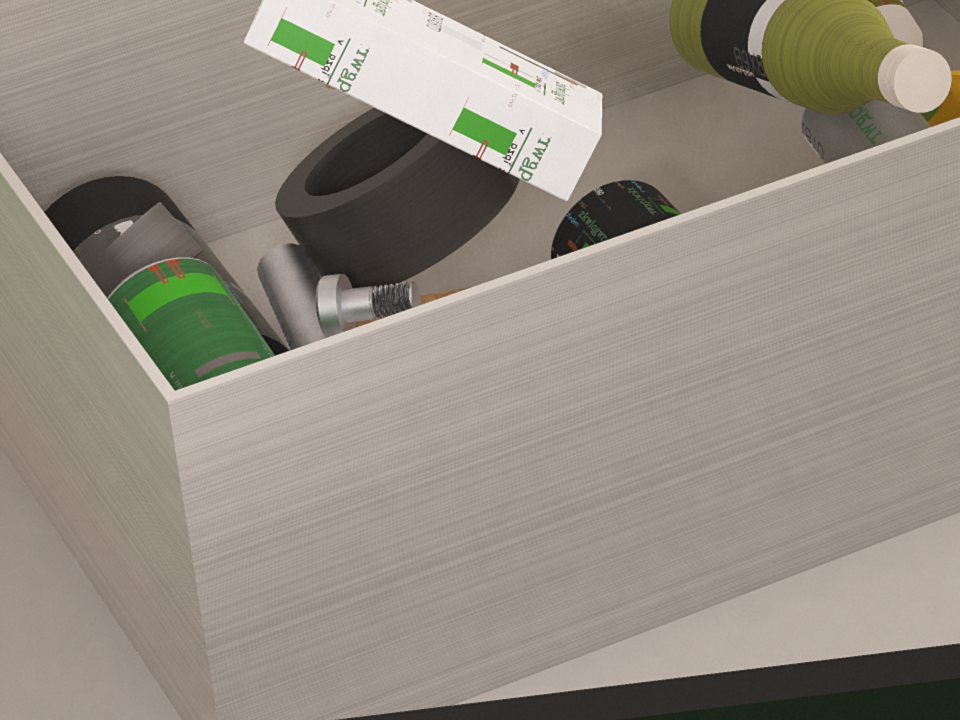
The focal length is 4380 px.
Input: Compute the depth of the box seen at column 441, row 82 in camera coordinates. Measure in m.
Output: 1.99 m.
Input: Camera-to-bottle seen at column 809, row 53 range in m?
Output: 2.11 m.
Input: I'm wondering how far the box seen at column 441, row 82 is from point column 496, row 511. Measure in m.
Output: 0.20 m.
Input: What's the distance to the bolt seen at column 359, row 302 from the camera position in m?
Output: 2.03 m.
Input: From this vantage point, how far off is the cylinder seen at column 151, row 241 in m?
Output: 2.09 m.
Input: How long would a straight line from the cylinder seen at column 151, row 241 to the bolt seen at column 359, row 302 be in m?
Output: 0.12 m.
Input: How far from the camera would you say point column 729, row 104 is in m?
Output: 2.37 m.
